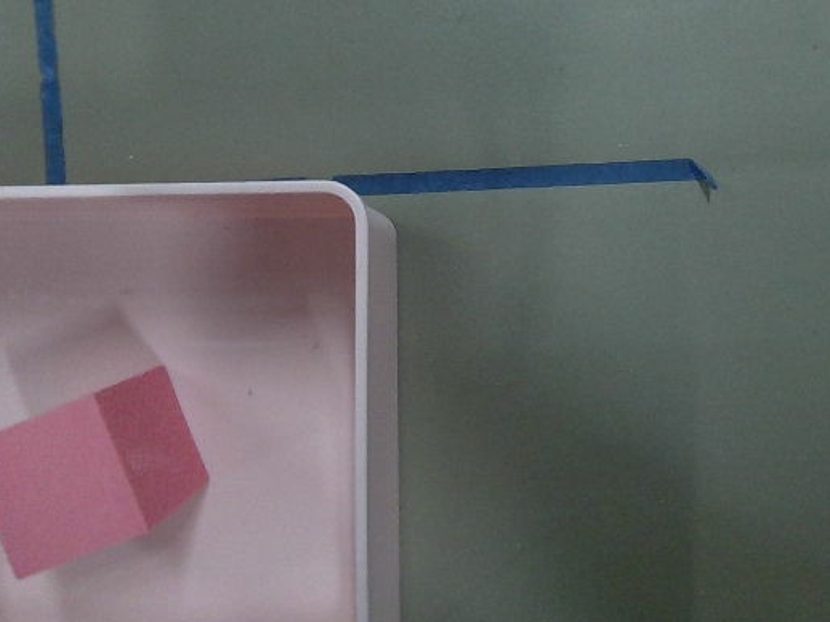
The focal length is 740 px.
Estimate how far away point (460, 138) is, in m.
0.348
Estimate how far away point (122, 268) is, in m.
0.362
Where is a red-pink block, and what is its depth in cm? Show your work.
Position in the image: (79, 480)
Opposite edges: (63, 407), (118, 542)
Span in pixels = sqrt((118 - 63)^2 + (542 - 407)^2) = 146 px
Physical span ≈ 6.0 cm
Distance = focal length * physical span / span in pixels = 740 * 6.0 / 146 = 30.4 cm
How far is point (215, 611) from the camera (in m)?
0.366
